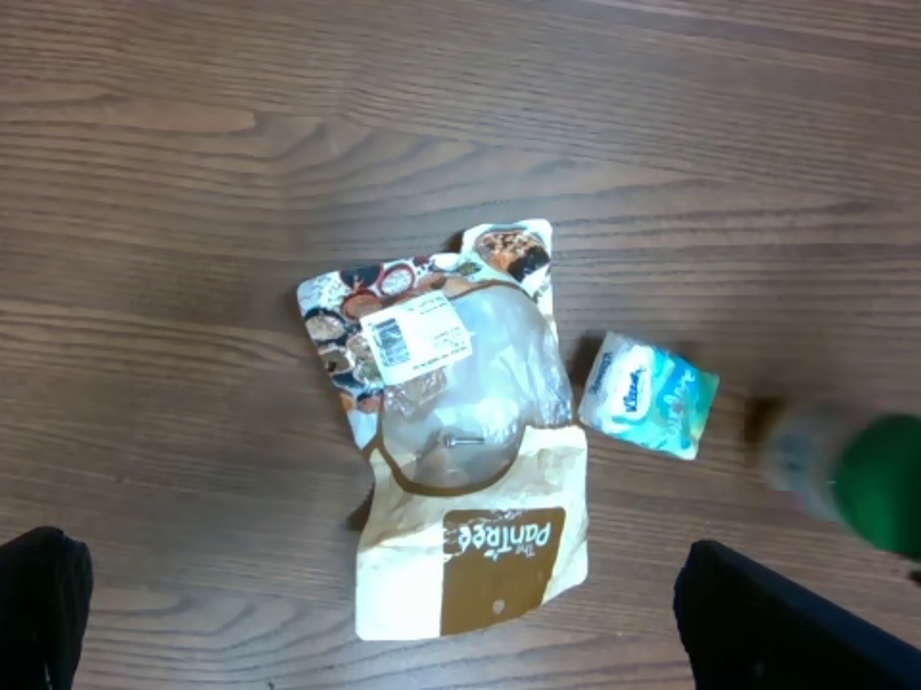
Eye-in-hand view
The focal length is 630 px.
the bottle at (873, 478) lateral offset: Right by 23 cm.
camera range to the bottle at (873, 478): 28 cm.
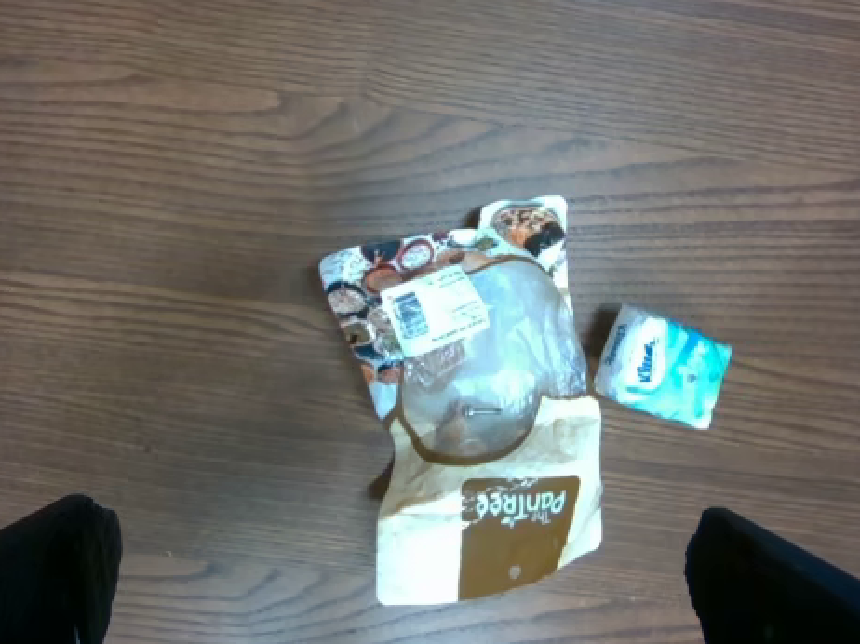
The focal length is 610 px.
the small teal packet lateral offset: Right by 14 cm.
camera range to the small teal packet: 33 cm.
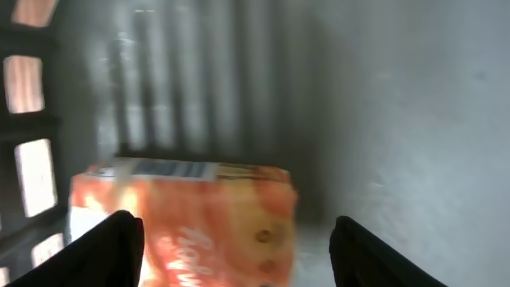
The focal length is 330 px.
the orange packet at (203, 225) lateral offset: Left by 1 cm.
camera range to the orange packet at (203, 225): 10 cm.
